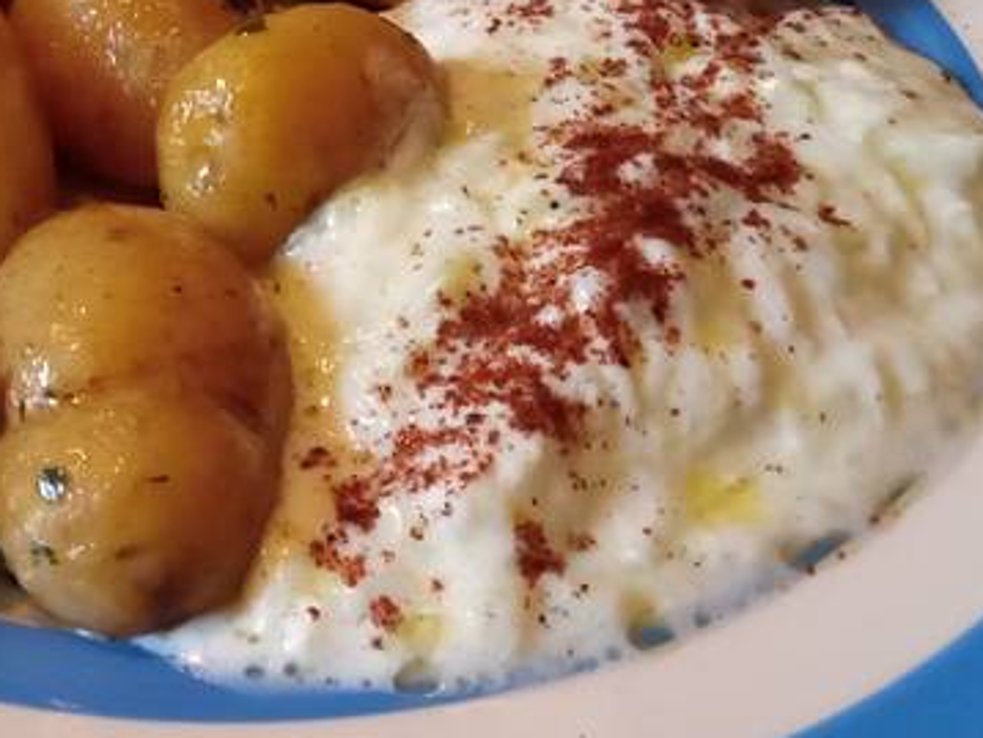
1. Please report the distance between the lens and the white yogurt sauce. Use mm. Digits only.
308
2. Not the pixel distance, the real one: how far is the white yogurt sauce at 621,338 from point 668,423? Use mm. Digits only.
11
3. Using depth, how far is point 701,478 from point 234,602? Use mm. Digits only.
52
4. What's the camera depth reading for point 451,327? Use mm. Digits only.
316
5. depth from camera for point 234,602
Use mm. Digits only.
297
